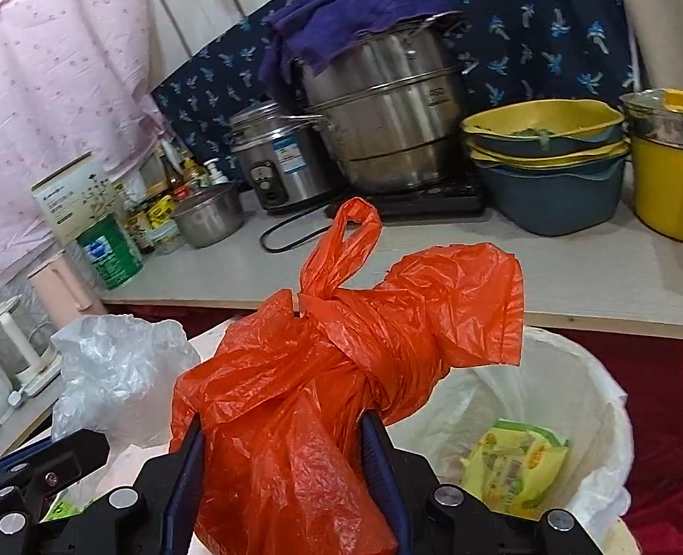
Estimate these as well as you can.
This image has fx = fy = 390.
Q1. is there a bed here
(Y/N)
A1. N

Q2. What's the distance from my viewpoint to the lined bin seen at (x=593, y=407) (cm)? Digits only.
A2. 27.4

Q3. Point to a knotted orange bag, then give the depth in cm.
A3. (x=316, y=426), 9.1 centimetres

